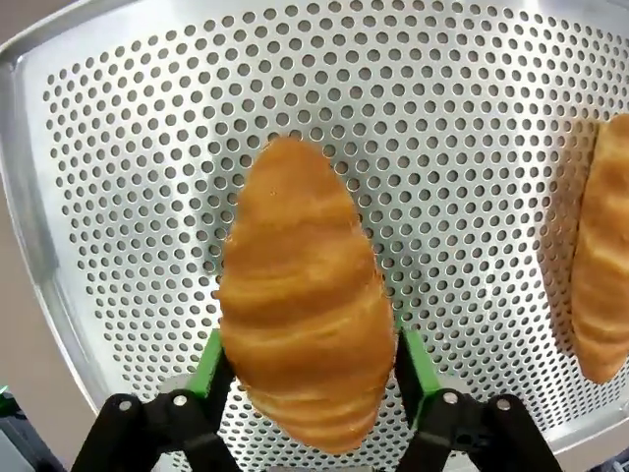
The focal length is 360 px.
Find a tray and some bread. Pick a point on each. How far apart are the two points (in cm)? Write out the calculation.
Tray: at (442, 117), depth ≈ 12.8 cm
Bread: at (304, 296), depth ≈ 10.9 cm
Gap in the image plane ≈ 8.4 cm
Depth gap = 12.8 - 10.9 = 1.9 cm
Distance = √(gap in the image plane² + depth gap²) = √(8.4² + 1.9²) = 8.6 cm
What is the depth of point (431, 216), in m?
0.14
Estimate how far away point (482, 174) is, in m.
0.14
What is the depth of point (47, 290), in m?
0.15
